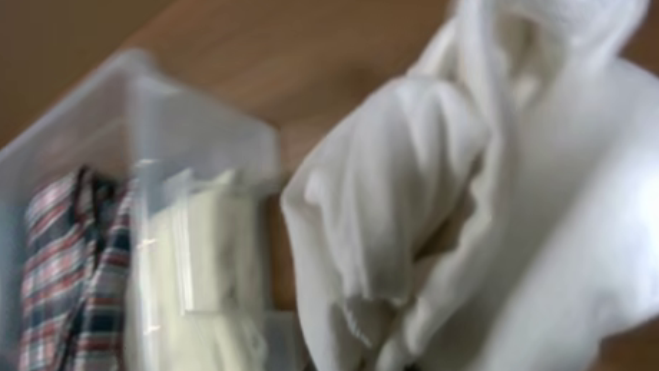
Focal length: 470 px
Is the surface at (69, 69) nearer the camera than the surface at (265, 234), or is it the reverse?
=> The surface at (265, 234).
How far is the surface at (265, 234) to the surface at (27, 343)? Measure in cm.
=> 26.6 centimeters.
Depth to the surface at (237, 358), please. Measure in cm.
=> 35.1 centimeters.
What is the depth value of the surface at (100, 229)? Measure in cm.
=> 44.9 centimeters.
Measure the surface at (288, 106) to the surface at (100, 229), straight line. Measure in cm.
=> 21.0 centimeters.
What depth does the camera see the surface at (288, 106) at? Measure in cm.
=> 41.6 centimeters.
